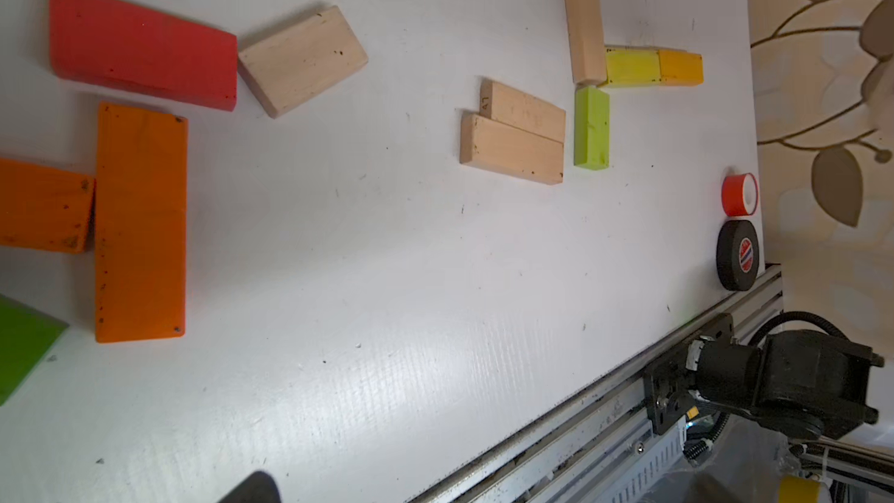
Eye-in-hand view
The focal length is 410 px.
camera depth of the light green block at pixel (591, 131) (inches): 13
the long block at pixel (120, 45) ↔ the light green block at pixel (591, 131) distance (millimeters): 295
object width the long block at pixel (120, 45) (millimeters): 32
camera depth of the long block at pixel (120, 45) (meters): 0.16
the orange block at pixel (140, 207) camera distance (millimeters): 164
